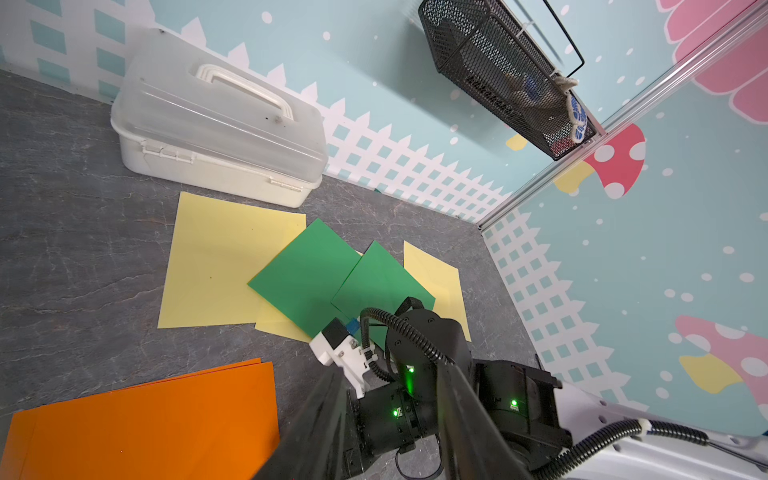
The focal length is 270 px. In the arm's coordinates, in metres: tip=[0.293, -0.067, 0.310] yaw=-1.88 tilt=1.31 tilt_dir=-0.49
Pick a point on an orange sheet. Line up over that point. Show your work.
Orange sheet: at (193, 425)
Where the gripper would land: (221, 473)
Offset right in the image ~ -0.042 m
Offset up in the image ~ 0.034 m
Image right, in the arm's axes = (cos(yaw), sin(yaw)) = (cos(-1.88), sin(-1.88)) = (-0.304, -0.953)
Image up, in the arm's axes = (-sin(yaw), cos(yaw)) = (0.953, -0.304)
Move = offset right * image right + offset up * image up = -0.042 * (-0.304, -0.953) + 0.034 * (0.953, -0.304) = (0.045, 0.030) m
Goal = tip + move = (0.293, -0.067) + (0.045, 0.030) = (0.338, -0.037) m
Distance to move = sqrt(0.045**2 + 0.030**2) = 0.054 m
Lined up already (within 0.02 m)? 0.054 >= 0.02, so no
